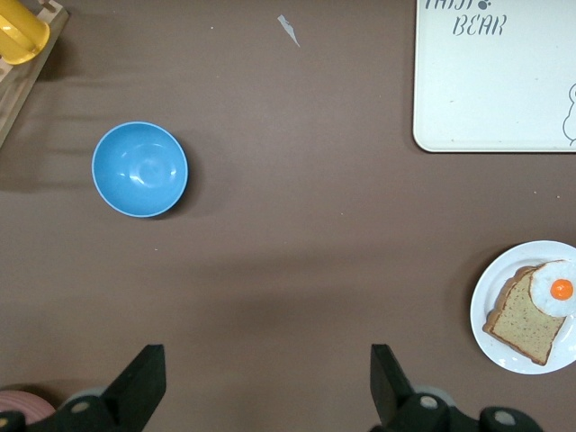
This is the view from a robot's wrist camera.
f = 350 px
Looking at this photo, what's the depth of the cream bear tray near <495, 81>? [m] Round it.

0.54 m.

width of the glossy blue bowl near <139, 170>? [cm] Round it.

13 cm.

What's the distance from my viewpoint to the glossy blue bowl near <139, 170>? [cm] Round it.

53 cm.

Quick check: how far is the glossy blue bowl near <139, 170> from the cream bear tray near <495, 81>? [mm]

569 mm.

